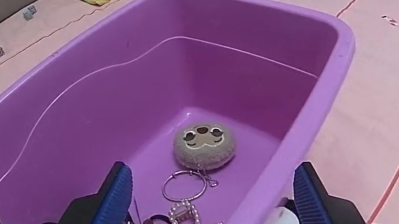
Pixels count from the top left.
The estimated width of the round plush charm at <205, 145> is 7.6 cm.
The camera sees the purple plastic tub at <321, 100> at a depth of 21.1 cm.
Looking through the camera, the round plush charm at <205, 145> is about 38.3 cm away.
